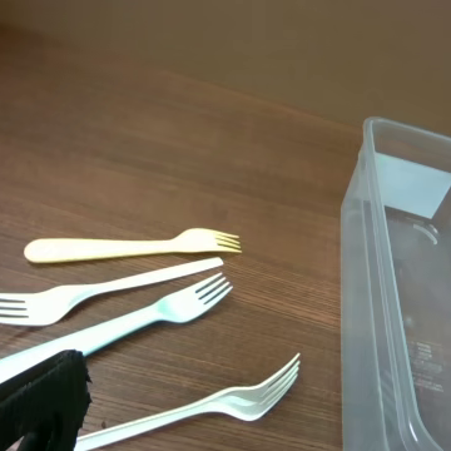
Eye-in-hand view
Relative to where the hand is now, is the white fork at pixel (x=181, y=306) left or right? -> left
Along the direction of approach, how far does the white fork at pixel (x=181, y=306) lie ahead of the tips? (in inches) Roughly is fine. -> 6
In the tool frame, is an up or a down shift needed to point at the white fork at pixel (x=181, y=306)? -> down
